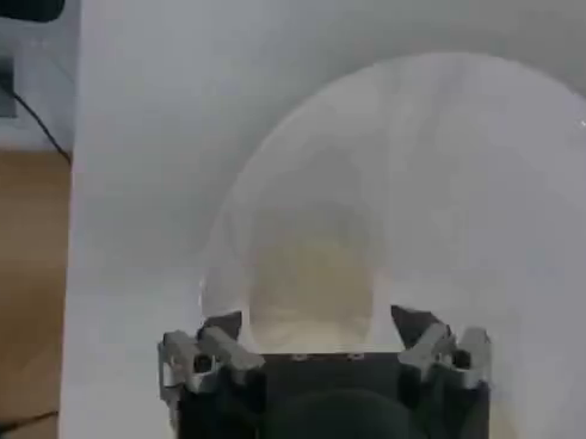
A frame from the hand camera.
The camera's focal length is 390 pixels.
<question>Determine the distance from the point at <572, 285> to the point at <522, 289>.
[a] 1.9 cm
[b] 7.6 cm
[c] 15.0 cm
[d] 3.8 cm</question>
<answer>[d] 3.8 cm</answer>
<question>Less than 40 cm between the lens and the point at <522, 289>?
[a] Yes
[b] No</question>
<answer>[a] Yes</answer>
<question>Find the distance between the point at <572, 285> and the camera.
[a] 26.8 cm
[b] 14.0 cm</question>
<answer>[a] 26.8 cm</answer>
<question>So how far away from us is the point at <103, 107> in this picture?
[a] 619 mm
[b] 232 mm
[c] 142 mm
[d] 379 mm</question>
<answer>[b] 232 mm</answer>
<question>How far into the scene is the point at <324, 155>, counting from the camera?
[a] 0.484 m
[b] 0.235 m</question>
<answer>[b] 0.235 m</answer>
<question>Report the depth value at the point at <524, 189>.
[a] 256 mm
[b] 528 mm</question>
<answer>[a] 256 mm</answer>
